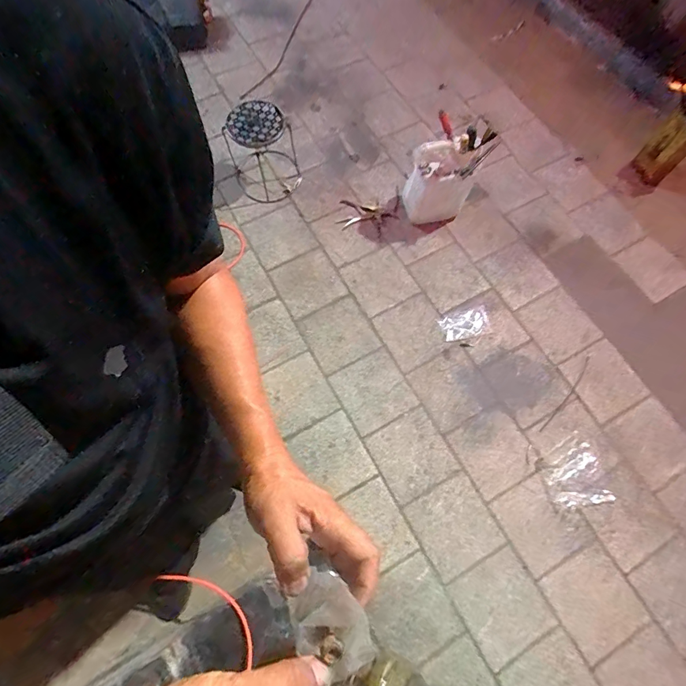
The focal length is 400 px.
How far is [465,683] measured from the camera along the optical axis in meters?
1.110

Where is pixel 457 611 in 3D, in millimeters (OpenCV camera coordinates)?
(341, 801, 1179)

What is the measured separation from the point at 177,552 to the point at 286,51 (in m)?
2.176

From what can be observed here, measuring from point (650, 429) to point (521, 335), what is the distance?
501 mm

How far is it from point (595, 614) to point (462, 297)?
3.488ft

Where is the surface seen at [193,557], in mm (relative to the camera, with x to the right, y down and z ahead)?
(-425, 608, 1123)

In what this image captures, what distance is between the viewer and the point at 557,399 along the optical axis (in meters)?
1.382

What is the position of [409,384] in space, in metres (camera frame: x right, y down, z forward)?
(0.229, 0.145, 1.371)

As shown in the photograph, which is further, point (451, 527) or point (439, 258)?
point (439, 258)

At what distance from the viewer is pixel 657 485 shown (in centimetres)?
126.9

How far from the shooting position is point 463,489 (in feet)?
4.204

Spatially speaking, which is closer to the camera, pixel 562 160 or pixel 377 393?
pixel 377 393

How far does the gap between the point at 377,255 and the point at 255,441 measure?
131.7 cm

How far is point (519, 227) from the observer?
166.2 cm

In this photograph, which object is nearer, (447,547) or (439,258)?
(447,547)

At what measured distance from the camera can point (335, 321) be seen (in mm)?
1524

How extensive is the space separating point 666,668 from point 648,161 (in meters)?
1.713

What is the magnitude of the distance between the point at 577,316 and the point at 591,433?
419mm

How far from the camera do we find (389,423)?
1.338 m

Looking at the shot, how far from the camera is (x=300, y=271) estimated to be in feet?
5.247

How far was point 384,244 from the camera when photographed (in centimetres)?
158.8
